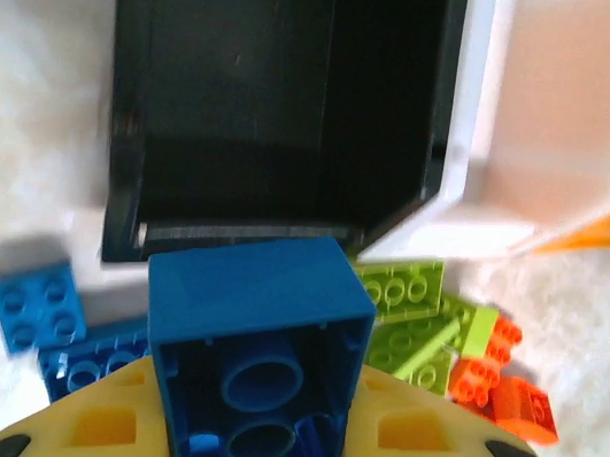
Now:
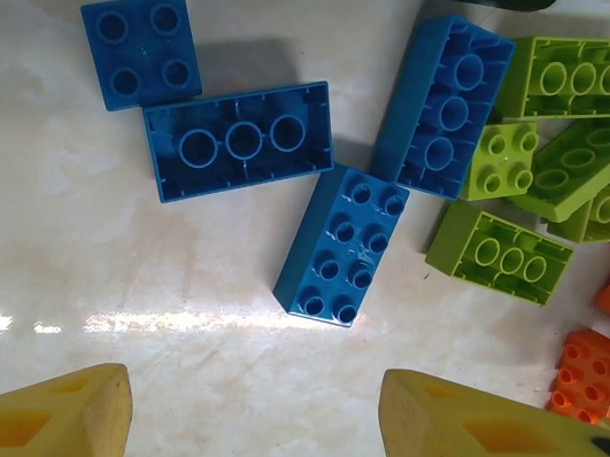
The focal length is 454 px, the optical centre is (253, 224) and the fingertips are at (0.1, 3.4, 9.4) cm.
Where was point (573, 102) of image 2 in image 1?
[390, 309]
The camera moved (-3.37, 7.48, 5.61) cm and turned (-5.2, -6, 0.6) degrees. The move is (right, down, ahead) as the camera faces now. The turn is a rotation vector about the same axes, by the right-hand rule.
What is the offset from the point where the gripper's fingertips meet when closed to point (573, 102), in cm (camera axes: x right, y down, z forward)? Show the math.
Same point in image 1: (390, 309)
Lens distortion: small
Corrected for the turn = (390, 309) rotated by (5.2, 6, -0.6) degrees = (442, 268)
Shift in y = 268 − 102 = 166 px
Pixels from centre = 268 − 224 = 44 px
Depth = (focal length × move down − pixels from centre × move ahead) / shift = (454 × 7.48 − 44 × 5.61) / 166 = (3395.92 − 246.84) / 166 = 3149.08 / 166 = 19.0 cm
Right of the camera ≈ 13.6 cm
Down from the camera ≈ -5.2 cm
From the fingertips = (right, down, depth) − fingertips = (13.6, -5.2, 19.0) − (0.1, 3.4, 9.4) = (13.5, -8.6, 9.6) cm
Between the fingers? no
